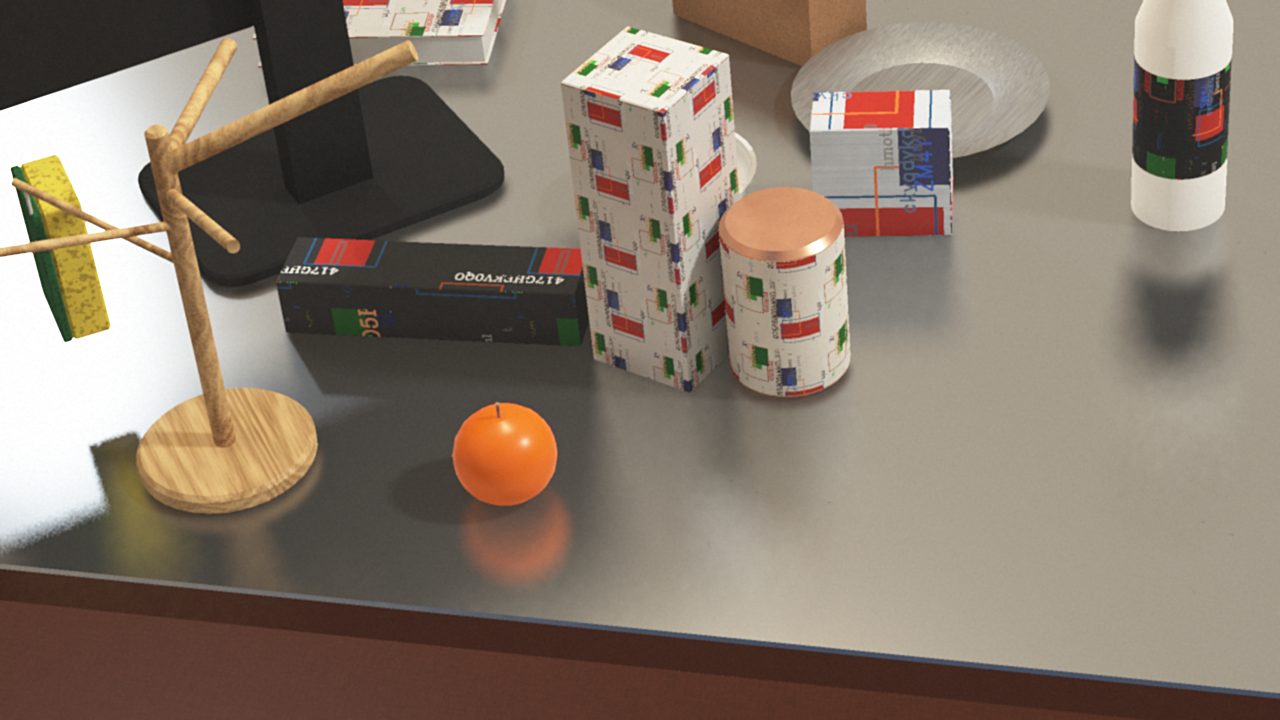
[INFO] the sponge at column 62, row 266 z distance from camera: 5.7 feet
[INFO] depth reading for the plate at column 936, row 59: 6.7 feet
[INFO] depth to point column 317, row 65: 6.2 feet
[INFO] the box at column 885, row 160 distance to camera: 6.0 feet
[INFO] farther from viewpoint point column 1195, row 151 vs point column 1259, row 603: Point column 1195, row 151
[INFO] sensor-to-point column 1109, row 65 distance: 6.6 feet
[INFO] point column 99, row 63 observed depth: 6.1 feet
